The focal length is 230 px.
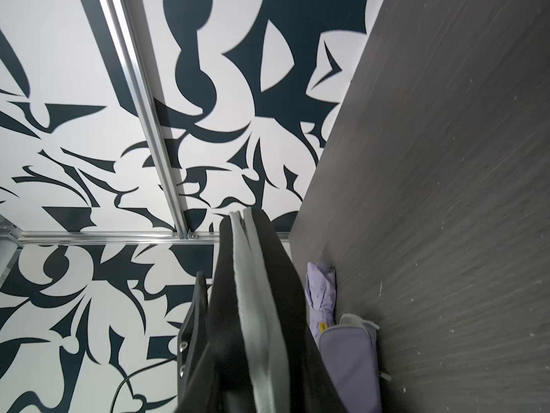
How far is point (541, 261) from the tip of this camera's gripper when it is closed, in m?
0.211

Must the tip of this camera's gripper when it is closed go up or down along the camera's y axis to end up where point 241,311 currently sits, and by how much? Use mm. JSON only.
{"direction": "up", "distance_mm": 20}

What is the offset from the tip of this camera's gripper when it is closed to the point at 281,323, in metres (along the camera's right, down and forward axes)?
(0.004, -0.016, -0.020)

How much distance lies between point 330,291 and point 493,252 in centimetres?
31.0

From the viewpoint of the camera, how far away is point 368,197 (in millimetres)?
391

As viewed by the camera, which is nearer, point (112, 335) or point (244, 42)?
point (244, 42)

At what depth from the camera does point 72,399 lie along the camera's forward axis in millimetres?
571

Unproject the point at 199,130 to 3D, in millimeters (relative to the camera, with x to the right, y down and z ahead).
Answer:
(-179, -165, 541)

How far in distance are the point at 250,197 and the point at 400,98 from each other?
500 mm

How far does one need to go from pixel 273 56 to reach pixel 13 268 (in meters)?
0.980

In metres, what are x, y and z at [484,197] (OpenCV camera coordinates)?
(0.187, -0.007, 0.212)

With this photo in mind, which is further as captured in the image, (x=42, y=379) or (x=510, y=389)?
(x=42, y=379)

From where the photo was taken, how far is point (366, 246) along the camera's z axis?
39.0cm

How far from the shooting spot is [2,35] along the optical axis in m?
0.370

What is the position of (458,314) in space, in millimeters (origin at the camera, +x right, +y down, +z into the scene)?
(182, 100, 233)

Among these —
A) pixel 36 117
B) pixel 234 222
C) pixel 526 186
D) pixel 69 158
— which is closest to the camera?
pixel 234 222

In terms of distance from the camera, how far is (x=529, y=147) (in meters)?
0.181

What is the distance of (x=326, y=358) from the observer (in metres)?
0.306

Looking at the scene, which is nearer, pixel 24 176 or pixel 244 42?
pixel 244 42

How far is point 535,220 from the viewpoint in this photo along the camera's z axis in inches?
6.95

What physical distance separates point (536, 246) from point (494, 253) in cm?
2.9

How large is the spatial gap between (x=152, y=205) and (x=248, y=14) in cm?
55.7

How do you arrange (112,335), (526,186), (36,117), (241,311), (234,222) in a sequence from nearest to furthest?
(241,311) → (234,222) → (526,186) → (36,117) → (112,335)

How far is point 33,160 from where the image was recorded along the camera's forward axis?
55.7 cm

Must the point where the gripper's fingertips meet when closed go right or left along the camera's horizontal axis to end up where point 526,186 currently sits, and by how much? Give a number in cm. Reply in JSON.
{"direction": "right", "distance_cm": 19.5}

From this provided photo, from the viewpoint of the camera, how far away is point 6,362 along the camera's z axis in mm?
587

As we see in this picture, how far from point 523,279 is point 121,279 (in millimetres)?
921
